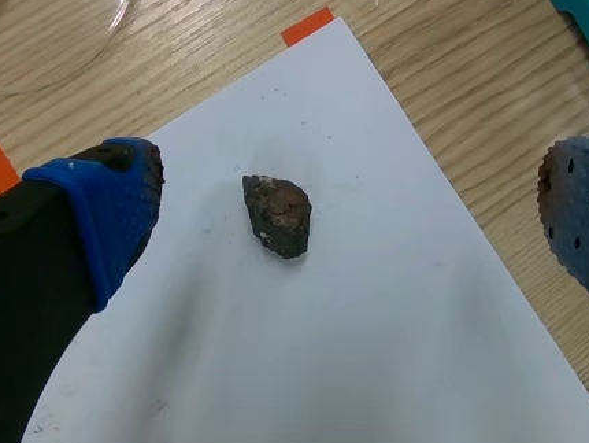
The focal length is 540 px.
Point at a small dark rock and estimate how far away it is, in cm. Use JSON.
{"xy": [277, 216], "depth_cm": 15.8}
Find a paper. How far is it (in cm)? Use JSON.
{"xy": [384, 377], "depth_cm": 17.8}
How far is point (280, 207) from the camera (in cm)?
15.8
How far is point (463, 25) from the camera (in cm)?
19.1
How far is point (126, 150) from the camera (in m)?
0.098
